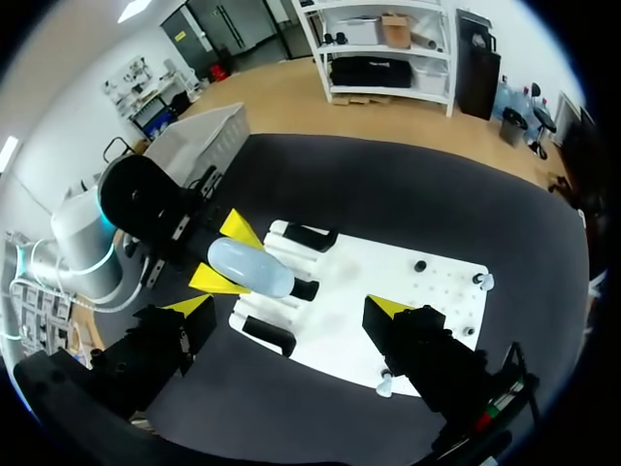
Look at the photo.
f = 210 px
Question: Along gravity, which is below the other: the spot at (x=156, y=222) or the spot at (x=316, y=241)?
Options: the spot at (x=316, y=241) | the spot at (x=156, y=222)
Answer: the spot at (x=316, y=241)

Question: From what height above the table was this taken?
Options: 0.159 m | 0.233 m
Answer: 0.233 m

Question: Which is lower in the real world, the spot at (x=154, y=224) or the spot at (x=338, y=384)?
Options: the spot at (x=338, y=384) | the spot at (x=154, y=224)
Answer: the spot at (x=338, y=384)

